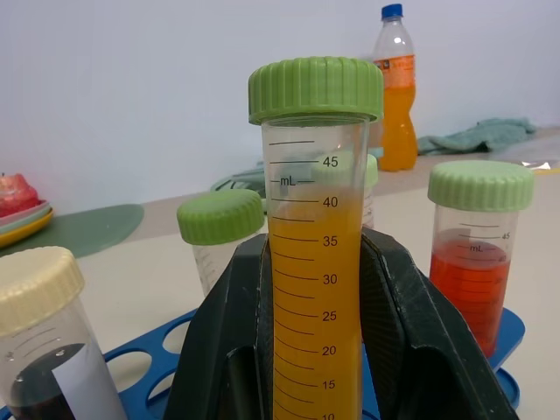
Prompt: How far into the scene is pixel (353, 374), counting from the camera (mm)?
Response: 96 mm.

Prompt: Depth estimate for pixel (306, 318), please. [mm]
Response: 89 mm.

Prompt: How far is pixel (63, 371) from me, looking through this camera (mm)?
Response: 108 mm.

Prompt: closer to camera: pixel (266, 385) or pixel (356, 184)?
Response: Pixel (266, 385).

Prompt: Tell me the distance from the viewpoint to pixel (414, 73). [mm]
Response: 524 mm.

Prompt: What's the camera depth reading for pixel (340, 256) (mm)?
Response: 86 mm.

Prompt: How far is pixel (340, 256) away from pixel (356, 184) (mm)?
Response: 18 mm.

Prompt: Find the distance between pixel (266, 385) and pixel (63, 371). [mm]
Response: 81 mm.

